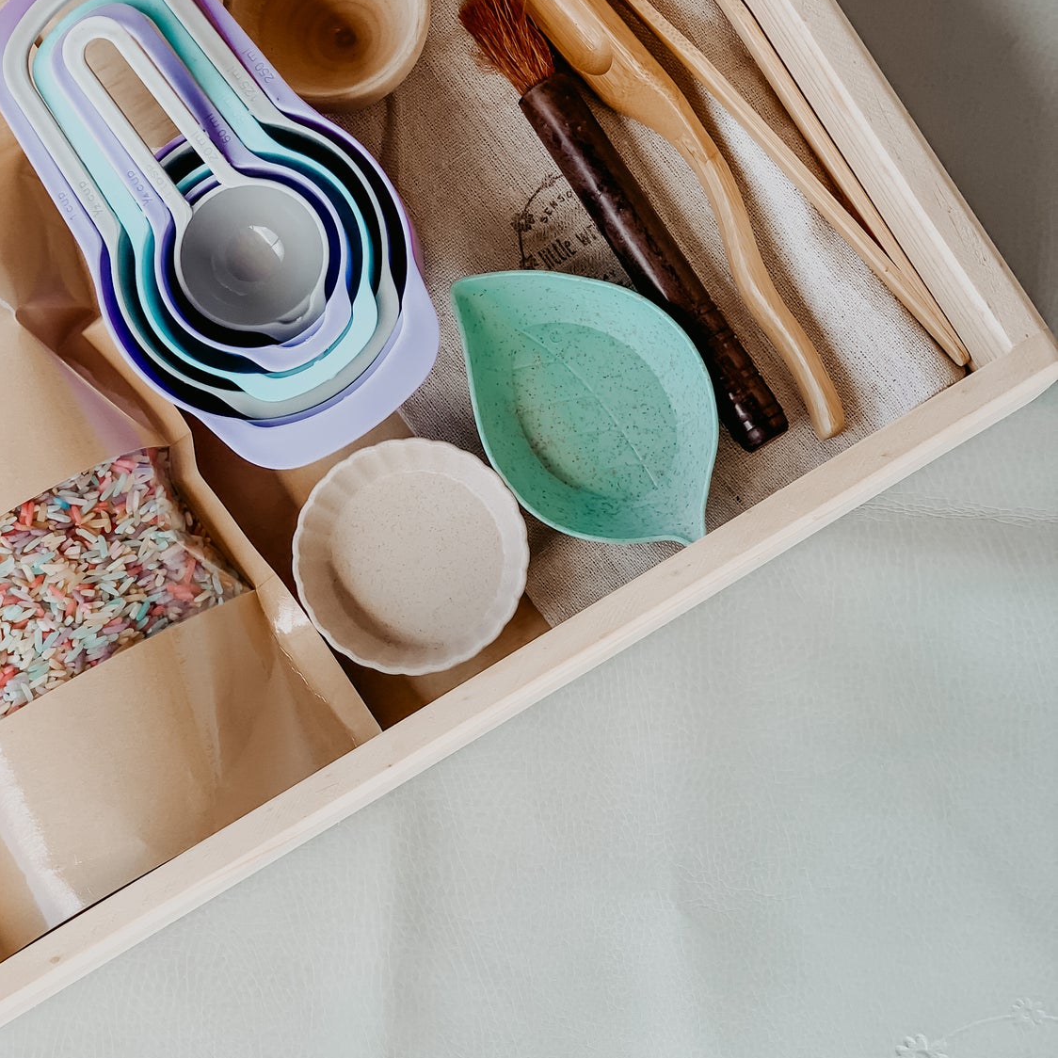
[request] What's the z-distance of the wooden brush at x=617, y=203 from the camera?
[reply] 20.0 in
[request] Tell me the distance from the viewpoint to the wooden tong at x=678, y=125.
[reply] 19.7 in
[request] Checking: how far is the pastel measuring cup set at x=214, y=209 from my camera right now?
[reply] 19.1 in
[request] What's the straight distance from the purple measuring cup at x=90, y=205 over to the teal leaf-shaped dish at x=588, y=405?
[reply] 6.2 in
